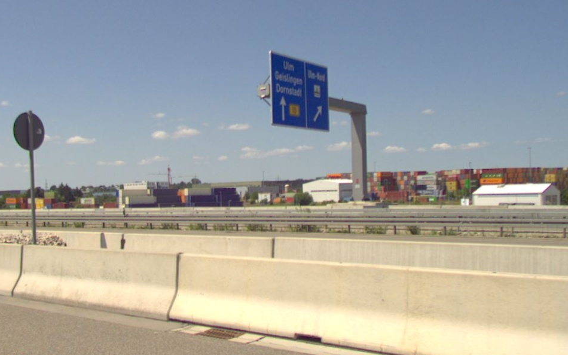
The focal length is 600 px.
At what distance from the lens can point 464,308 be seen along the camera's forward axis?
227 inches

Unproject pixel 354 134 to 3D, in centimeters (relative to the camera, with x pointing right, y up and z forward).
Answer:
(461, 283, 4221)

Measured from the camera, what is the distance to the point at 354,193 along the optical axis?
42.2m

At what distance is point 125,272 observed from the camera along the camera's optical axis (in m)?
8.02

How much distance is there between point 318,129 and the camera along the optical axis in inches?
1446

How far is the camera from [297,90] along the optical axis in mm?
34953

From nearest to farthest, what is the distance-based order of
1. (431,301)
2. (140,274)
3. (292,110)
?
1. (431,301)
2. (140,274)
3. (292,110)

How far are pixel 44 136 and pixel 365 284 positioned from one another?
26.2 feet

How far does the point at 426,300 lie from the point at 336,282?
3.07 ft

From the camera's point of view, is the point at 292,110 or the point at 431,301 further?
the point at 292,110

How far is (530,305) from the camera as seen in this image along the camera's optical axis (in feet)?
18.1

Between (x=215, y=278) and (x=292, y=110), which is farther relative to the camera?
(x=292, y=110)

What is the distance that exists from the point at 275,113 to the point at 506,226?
45.7 feet

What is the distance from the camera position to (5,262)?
31.4 ft

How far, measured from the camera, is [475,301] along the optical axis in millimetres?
5727

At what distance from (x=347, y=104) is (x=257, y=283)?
113 ft

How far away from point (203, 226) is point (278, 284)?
83.6 ft

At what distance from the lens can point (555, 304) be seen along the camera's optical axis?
543 centimetres

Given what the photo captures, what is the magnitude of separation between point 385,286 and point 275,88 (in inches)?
1083

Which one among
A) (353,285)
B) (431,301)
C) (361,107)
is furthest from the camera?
(361,107)

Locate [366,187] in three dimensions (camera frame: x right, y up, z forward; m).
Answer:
(5.46, -0.69, 42.30)

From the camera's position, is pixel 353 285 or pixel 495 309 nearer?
pixel 495 309

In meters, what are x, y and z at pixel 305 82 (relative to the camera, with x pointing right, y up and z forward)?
(1.18, 5.36, 35.85)
